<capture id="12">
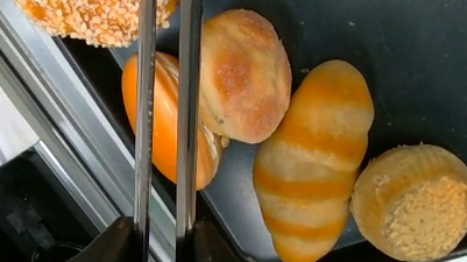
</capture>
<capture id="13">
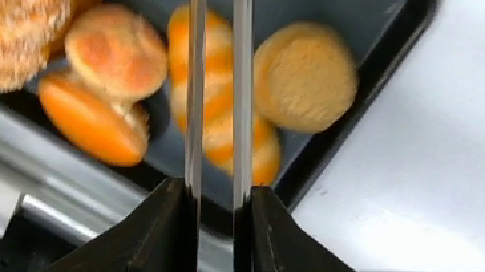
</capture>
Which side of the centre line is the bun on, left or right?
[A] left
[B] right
[A]
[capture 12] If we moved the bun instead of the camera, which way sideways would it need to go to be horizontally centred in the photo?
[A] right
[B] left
[B]
